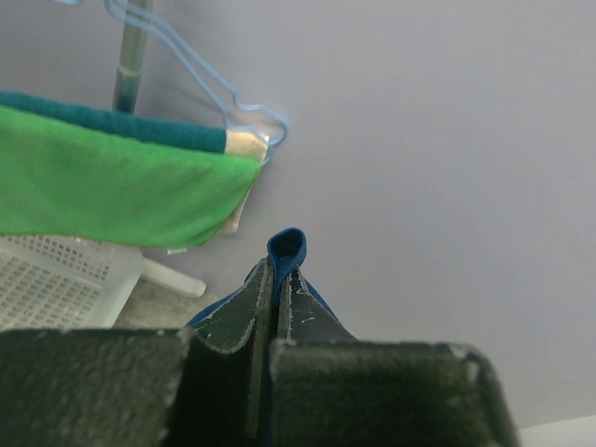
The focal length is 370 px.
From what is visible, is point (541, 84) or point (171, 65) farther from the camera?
point (171, 65)

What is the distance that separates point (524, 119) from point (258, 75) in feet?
0.904

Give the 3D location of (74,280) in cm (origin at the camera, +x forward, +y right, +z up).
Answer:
(57.4, -35.4, -8.7)

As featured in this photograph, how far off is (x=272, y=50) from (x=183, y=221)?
22.1 centimetres

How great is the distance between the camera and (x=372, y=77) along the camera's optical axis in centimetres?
36.4

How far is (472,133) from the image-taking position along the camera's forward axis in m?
0.385

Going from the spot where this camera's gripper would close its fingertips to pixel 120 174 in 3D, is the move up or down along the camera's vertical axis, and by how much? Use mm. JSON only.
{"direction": "up", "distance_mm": 69}

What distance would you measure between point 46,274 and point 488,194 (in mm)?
642

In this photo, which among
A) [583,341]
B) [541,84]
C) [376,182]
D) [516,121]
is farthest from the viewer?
[583,341]

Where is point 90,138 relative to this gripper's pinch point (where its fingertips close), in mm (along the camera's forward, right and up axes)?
(182, -183, 98)

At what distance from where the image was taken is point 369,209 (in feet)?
1.587

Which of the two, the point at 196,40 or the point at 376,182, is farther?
the point at 376,182

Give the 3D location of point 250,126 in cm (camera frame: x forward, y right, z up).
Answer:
(42.5, -5.3, 11.6)

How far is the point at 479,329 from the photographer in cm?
62.1

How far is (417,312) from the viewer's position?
0.621m

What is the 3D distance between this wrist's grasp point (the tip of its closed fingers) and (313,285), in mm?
482

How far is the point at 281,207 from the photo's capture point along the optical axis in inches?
20.10

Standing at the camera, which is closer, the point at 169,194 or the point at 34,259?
the point at 169,194

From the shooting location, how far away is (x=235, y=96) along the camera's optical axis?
0.400m

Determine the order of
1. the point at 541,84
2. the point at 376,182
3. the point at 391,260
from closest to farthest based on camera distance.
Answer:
the point at 541,84
the point at 376,182
the point at 391,260

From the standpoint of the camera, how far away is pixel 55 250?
1.853 feet

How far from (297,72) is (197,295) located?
431 millimetres

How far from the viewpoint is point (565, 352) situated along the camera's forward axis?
61.9 centimetres

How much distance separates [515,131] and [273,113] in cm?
25.7

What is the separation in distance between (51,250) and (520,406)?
3.190 ft

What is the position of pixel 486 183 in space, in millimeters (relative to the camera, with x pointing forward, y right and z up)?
(424, 222, 49)

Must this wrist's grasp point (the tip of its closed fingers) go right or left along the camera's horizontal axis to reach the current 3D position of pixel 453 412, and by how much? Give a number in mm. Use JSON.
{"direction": "right", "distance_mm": 19}
